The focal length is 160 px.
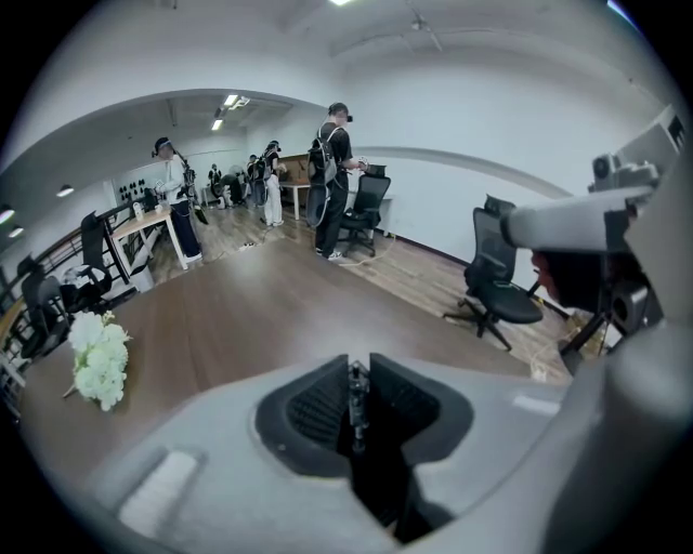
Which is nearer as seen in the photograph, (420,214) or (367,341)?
(367,341)

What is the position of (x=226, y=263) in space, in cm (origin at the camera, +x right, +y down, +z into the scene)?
(-38.9, -3.5, 42.6)

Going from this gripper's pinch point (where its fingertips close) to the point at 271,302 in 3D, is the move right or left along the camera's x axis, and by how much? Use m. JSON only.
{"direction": "left", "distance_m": 0.184}

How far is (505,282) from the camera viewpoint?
1.091m

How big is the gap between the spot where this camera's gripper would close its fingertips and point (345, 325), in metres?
0.189

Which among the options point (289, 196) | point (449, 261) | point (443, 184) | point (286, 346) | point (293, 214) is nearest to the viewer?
point (286, 346)

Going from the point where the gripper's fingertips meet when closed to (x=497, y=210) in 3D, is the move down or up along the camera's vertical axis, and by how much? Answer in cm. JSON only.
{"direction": "up", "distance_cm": 60.3}

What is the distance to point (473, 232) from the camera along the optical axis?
6.385ft

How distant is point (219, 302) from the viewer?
0.301 meters

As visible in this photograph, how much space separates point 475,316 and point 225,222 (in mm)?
4563

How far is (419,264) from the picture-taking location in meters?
2.101

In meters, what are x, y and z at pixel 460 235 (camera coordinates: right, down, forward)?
(1.539, -0.571, 2.086)

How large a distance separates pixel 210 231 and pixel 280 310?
3.635 meters

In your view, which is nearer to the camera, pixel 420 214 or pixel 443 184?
pixel 443 184

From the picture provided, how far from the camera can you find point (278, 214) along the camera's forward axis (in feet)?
9.486

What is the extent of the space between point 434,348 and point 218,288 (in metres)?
0.493

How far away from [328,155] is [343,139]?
23.0 cm

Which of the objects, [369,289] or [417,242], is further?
[417,242]

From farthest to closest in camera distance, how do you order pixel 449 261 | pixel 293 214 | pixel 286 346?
pixel 293 214 > pixel 449 261 > pixel 286 346

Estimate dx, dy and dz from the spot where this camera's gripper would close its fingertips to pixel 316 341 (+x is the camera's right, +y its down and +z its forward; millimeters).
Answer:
(-71, 59, 150)

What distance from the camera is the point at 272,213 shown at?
2.845m

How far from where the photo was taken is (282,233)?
8.594ft

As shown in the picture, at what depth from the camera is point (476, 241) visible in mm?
1115

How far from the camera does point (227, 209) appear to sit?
12.915ft

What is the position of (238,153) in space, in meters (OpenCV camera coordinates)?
(-3.775, -4.000, 3.955)

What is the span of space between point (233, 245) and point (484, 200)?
359.6cm

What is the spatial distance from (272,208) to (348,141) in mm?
2109
